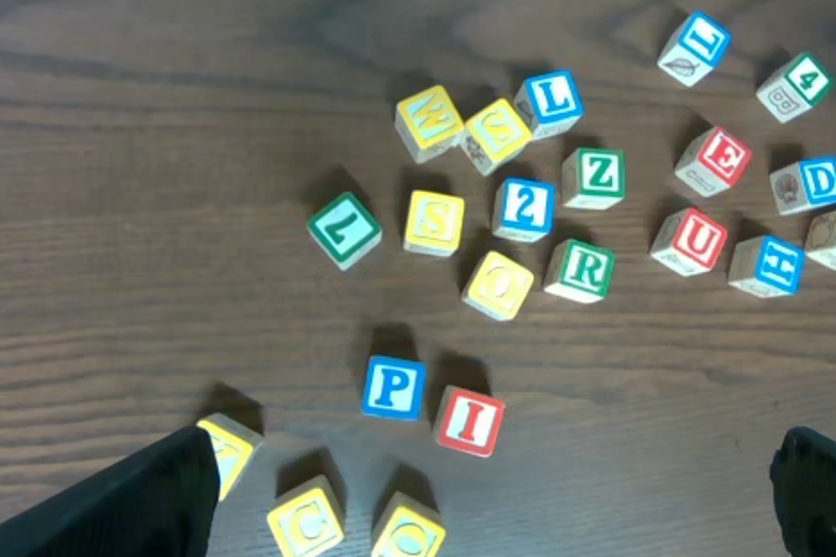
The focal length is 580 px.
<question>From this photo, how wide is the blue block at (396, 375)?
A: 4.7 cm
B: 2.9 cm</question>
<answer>B</answer>
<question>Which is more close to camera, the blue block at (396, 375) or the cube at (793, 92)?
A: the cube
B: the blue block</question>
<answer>B</answer>
